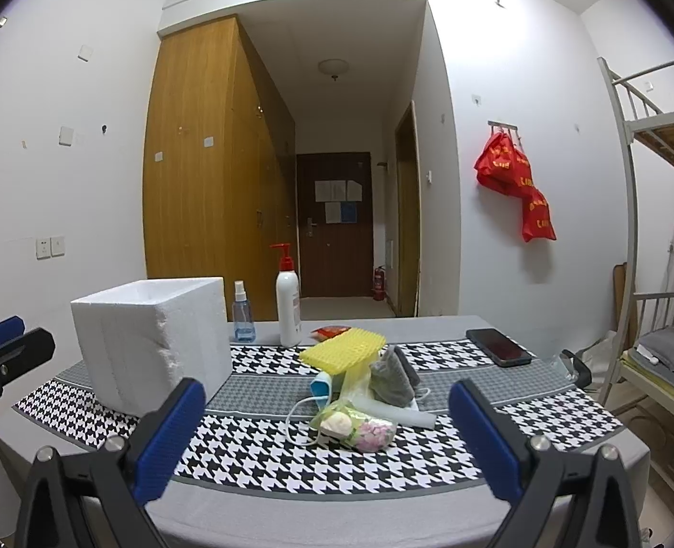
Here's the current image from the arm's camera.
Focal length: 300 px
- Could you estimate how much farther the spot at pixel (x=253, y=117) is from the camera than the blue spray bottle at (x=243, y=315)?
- 54.6 inches.
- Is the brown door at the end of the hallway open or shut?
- Shut
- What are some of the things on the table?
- White foam box, spray bottle, pump bottle, yellow sponge-like item, grey cloth item, black phone-like device
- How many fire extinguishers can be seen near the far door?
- There is one fire extinguisher.
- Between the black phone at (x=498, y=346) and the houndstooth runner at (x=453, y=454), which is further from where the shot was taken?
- The black phone.
